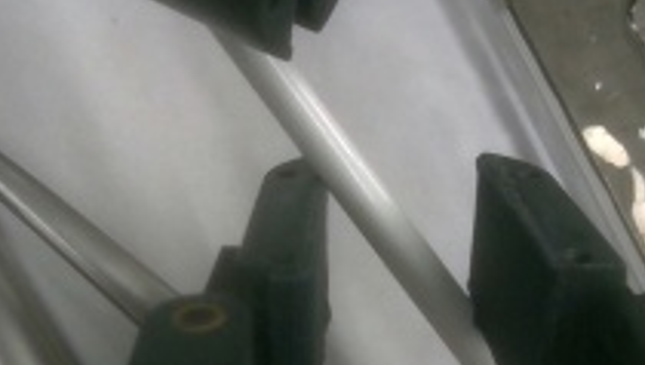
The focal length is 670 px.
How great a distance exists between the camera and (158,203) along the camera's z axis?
0.125 metres

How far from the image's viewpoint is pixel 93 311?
0.112m

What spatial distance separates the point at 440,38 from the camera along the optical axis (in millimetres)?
178

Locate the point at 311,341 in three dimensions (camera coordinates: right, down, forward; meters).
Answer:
(-0.001, 0.017, 0.073)

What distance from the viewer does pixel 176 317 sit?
0.067m

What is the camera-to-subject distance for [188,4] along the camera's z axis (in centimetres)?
7.4

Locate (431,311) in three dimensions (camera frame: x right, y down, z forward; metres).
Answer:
(0.014, 0.017, 0.088)

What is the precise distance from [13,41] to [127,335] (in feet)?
0.192

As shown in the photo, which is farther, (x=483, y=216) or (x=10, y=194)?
(x=10, y=194)

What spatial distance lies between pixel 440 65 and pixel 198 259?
85 millimetres

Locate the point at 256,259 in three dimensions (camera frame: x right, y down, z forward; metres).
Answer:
(-0.007, 0.008, 0.073)

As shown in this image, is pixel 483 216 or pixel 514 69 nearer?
pixel 483 216

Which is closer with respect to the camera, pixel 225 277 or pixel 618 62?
pixel 225 277

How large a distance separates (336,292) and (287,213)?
5.6 centimetres

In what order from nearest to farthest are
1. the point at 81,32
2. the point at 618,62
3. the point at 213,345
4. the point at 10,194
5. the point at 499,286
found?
the point at 213,345
the point at 499,286
the point at 10,194
the point at 81,32
the point at 618,62

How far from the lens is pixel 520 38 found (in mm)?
190

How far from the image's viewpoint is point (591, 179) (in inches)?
7.13

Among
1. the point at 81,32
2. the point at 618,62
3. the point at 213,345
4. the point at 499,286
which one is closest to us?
the point at 213,345

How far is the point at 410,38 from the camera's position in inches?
6.78

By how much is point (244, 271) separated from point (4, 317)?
2.03 inches

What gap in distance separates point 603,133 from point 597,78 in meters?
0.015

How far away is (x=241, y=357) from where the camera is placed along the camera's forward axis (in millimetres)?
61

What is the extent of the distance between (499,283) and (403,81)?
0.091m
